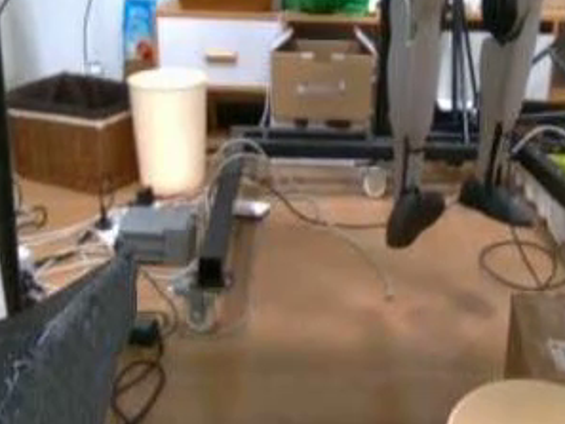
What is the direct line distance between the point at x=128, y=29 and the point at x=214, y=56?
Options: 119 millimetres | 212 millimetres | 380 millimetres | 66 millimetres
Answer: 380 millimetres
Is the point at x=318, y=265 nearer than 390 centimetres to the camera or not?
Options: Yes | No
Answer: Yes
